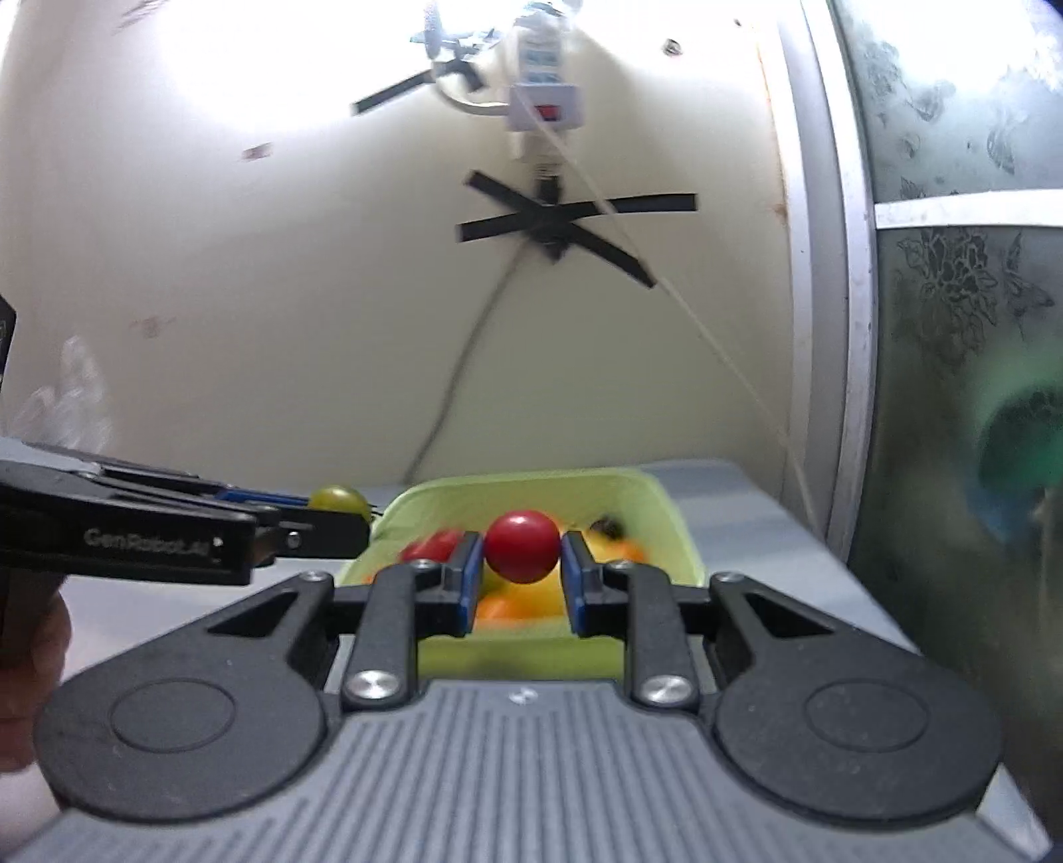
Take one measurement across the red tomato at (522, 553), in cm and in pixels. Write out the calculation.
Real size ≈ 2.2 cm
Edges: (522, 510), (522, 584)
Size in pixels = 584 - 510 = 74 px
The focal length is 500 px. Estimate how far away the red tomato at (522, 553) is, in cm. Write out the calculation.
Distance from the camera = focal length * real size / size in pixels = 500 * 2.2 / 74 = 14.9 cm
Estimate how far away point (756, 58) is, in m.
0.385
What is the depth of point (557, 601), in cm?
21.5
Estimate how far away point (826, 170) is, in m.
0.373
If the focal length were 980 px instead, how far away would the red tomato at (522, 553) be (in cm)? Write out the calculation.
Distance from the camera = focal length * real size / size in pixels = 980 * 2.2 / 74 = 29.1 cm
